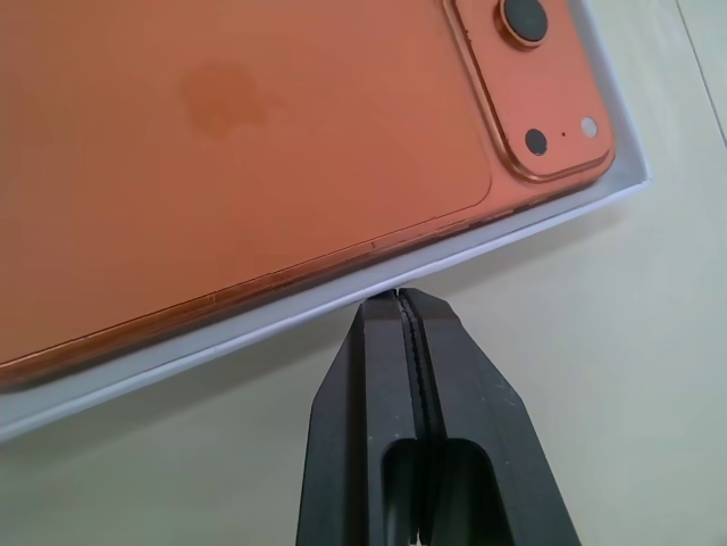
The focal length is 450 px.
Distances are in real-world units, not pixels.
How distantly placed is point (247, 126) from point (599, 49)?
128mm

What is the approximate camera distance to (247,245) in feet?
0.289

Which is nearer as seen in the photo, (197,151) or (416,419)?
(416,419)

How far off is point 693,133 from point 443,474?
0.616 feet

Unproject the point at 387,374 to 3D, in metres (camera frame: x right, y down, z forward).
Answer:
(0.005, 0.015, 0.067)

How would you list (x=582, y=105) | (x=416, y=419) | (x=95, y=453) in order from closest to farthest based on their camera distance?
1. (x=416, y=419)
2. (x=95, y=453)
3. (x=582, y=105)

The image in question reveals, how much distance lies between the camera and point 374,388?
64mm

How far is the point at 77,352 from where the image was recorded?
79 mm

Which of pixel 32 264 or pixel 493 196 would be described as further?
pixel 493 196

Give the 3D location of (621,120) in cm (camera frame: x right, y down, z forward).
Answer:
(8.8, -5.1, 14.8)

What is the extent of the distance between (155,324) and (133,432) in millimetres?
26

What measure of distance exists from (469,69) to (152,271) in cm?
8.9

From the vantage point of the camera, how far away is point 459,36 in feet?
0.369

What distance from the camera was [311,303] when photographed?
94 mm

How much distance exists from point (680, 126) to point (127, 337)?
20.5cm

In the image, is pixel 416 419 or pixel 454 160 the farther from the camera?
pixel 454 160

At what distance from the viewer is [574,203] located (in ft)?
0.415

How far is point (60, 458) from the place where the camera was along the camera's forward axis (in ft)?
0.288

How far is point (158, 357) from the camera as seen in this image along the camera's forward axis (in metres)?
0.083

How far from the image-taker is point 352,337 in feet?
0.261

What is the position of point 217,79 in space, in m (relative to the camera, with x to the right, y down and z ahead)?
(-0.029, -0.040, 0.091)

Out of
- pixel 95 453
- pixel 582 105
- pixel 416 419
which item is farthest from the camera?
pixel 582 105

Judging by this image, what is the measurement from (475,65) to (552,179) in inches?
1.41
